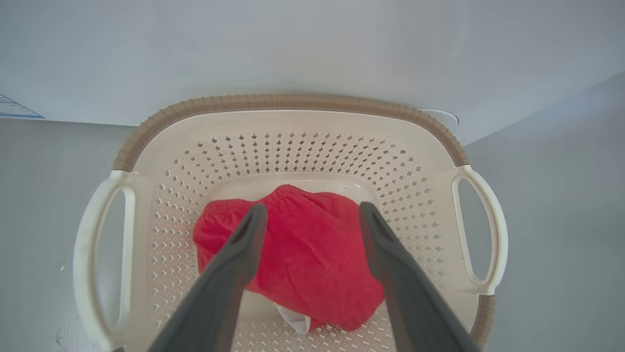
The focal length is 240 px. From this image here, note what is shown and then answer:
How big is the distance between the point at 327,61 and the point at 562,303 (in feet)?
1.995

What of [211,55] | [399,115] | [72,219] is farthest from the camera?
[72,219]

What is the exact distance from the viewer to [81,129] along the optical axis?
302 millimetres

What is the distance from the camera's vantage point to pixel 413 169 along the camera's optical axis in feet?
0.814

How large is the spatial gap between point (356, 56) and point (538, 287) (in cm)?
53.0

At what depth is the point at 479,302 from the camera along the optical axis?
0.180 m

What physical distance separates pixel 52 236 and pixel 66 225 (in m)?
0.020

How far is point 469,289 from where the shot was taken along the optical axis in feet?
0.615

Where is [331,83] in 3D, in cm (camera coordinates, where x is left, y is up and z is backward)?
(-1.8, 10.3, -23.2)

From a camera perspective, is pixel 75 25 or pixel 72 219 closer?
pixel 75 25

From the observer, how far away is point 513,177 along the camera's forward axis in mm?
451

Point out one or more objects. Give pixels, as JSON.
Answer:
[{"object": "cream perforated plastic basket", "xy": [292, 103]}]

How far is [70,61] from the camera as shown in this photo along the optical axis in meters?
0.189

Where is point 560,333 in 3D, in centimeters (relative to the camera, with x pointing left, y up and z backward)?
(-45.5, -26.7, -41.0)

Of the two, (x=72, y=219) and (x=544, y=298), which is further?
(x=544, y=298)

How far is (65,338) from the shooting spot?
25.7 centimetres

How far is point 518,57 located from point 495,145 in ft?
1.030

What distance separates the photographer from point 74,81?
216 millimetres
